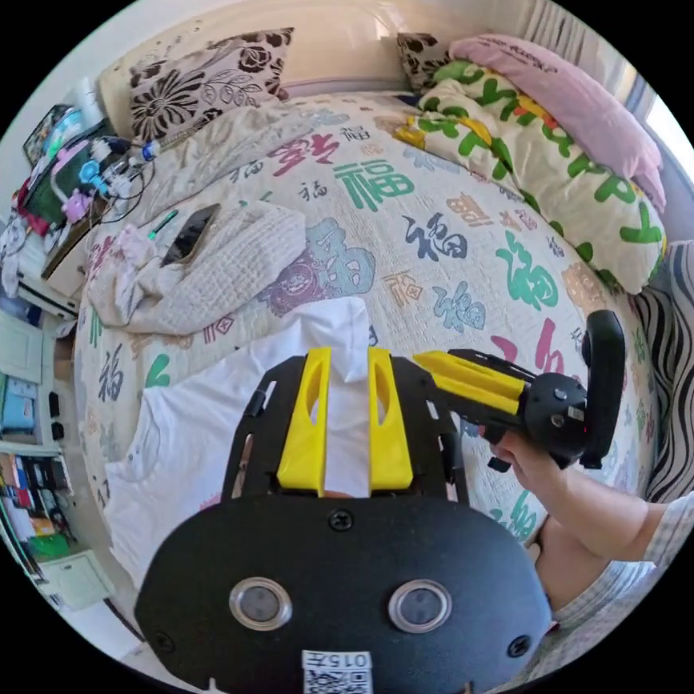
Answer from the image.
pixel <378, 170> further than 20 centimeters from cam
yes

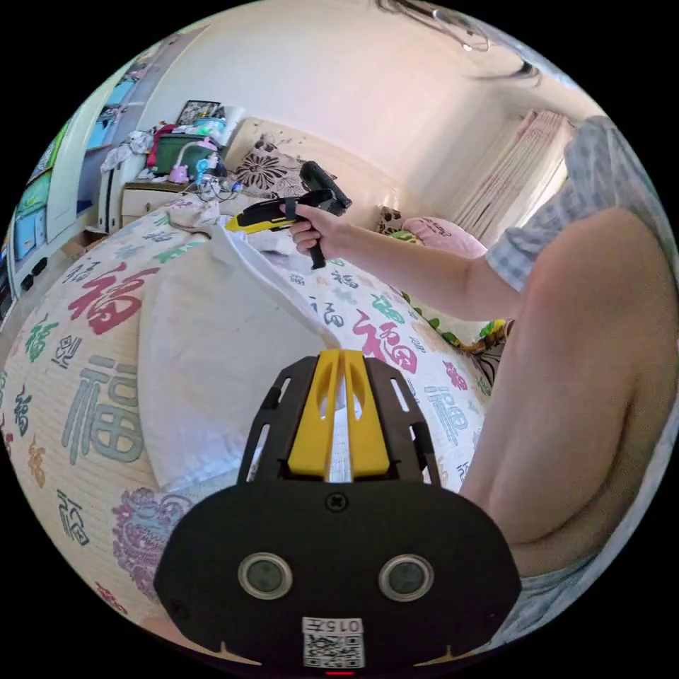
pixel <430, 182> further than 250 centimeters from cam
no

